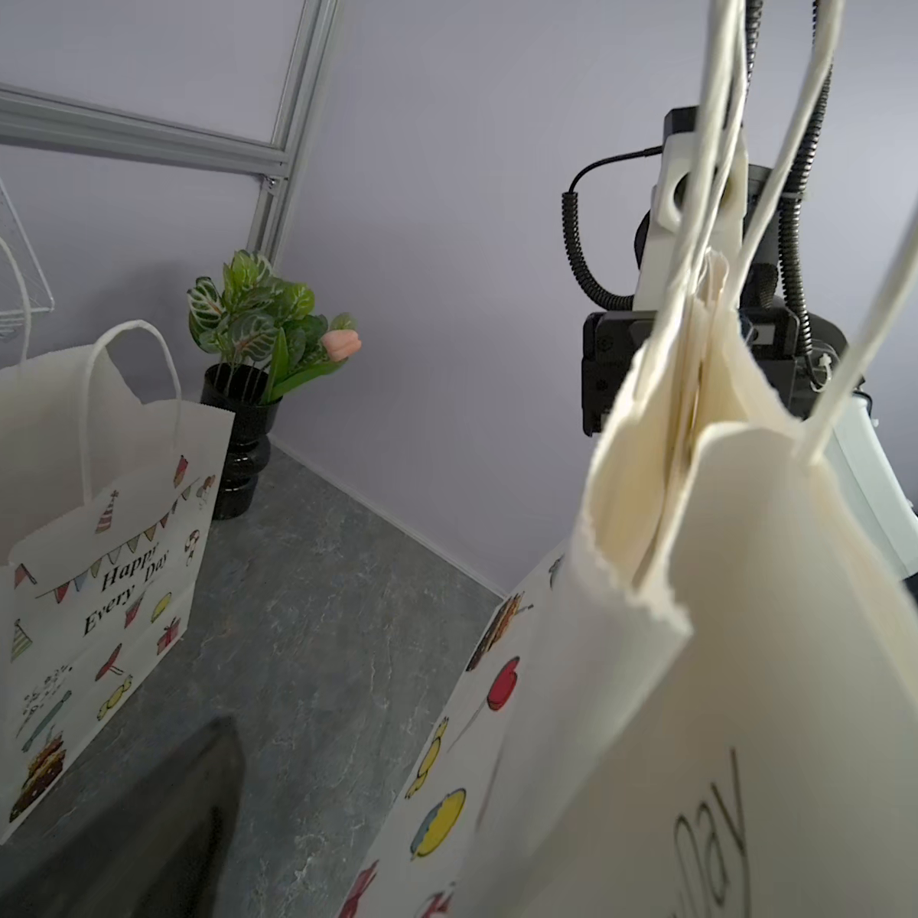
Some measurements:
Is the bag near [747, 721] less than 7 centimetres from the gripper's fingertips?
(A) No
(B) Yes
(B)
